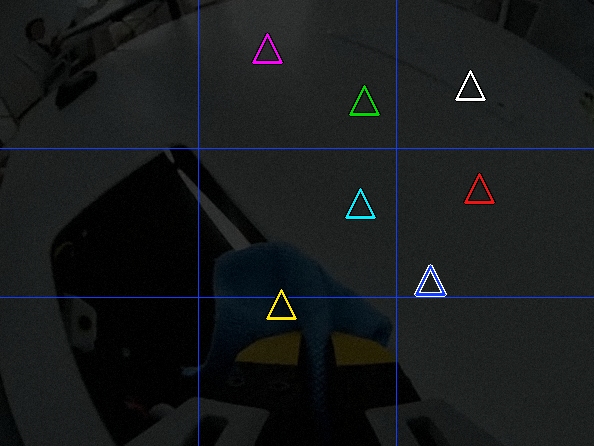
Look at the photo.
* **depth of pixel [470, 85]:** 0.261m
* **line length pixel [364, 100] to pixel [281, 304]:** 0.206m
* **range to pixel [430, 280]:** 0.145m
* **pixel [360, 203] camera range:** 0.176m
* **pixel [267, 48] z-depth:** 0.321m
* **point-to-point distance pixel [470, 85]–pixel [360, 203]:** 0.252m
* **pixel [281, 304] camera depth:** 0.122m
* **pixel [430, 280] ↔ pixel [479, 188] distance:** 0.093m
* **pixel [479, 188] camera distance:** 0.177m
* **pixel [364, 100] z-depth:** 0.238m
